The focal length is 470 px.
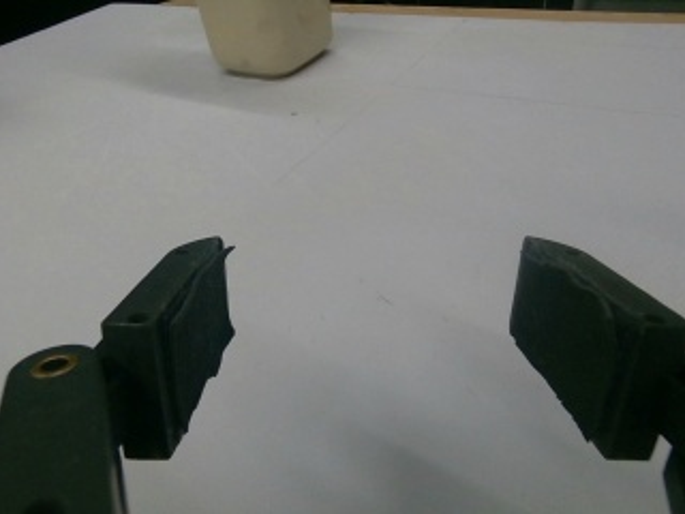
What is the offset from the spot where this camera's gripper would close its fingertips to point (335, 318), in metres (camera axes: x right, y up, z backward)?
(-0.009, -0.016, -0.057)

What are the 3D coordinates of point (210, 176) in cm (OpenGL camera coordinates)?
(-7.3, 4.4, -25.6)

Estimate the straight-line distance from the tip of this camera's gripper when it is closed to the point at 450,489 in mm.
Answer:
60

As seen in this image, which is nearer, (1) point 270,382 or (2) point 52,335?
(1) point 270,382

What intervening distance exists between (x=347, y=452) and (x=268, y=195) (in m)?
0.139

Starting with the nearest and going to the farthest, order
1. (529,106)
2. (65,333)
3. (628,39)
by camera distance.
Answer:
(65,333) < (529,106) < (628,39)

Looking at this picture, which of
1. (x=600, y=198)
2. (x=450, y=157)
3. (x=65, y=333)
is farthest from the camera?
(x=450, y=157)

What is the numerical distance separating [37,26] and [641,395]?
85.6cm

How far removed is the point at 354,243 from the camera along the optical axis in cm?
20.0

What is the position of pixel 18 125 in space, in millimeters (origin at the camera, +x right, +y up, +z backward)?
(-247, 100, -347)

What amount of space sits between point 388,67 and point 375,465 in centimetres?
29.1

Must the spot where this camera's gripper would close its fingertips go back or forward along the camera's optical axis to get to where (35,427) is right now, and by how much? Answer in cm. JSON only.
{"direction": "back", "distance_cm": 5.8}

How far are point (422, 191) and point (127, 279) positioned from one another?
0.455ft

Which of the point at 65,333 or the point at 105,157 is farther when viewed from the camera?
the point at 105,157

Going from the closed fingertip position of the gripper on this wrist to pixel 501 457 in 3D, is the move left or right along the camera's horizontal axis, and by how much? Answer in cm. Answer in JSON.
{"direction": "right", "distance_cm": 3.7}

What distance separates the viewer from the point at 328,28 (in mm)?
364

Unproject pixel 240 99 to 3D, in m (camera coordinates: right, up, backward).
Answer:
(-0.073, 0.112, -0.330)

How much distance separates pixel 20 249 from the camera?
0.739 ft

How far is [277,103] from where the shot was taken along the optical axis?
1.037 ft

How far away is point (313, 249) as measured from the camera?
19.9 cm

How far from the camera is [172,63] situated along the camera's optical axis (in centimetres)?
41.3

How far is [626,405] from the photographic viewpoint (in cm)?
7.0

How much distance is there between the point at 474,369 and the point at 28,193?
0.263 metres

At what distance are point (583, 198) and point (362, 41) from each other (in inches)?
10.22

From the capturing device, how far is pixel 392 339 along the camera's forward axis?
16.0 centimetres

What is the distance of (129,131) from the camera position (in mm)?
314

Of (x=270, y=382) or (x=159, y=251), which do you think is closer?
(x=270, y=382)
